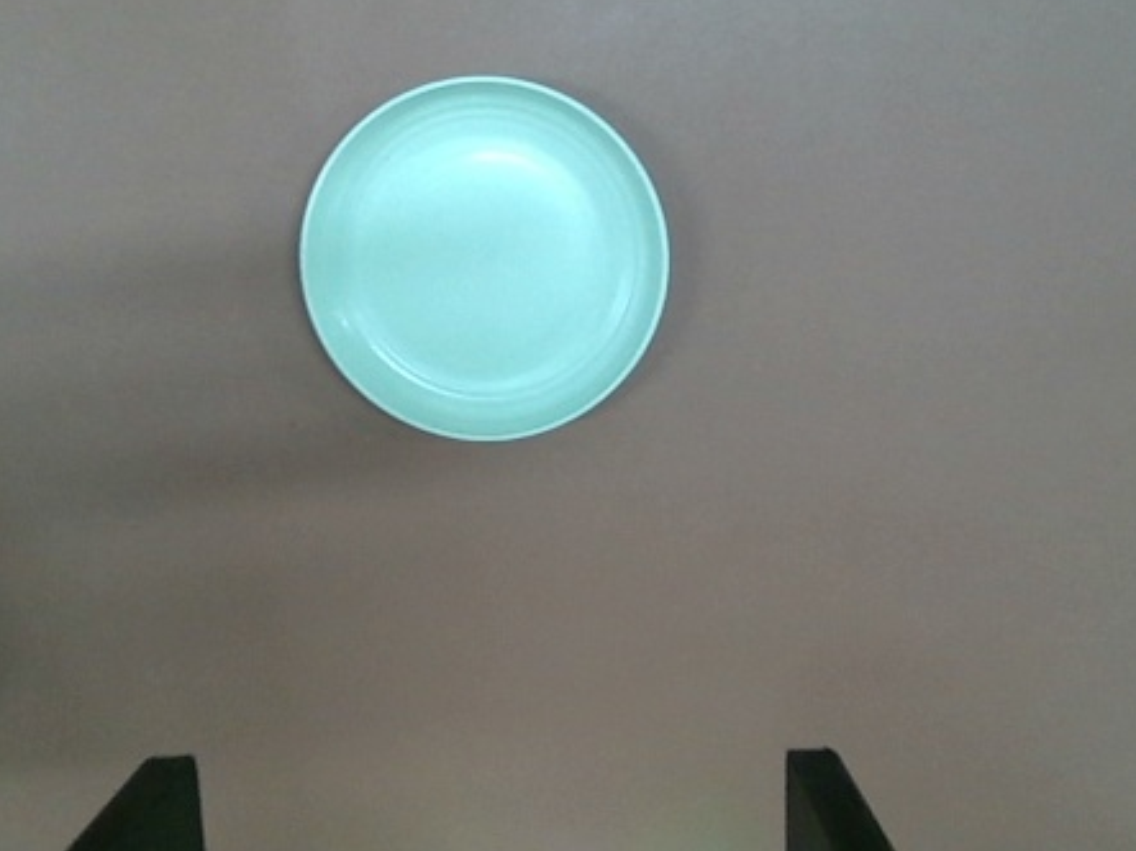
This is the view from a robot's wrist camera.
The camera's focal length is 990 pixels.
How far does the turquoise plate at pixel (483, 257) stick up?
Its top is 2 centimeters up.
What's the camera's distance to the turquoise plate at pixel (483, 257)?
55 centimeters, roughly.
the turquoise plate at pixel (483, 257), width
I'd estimate 20 centimeters.
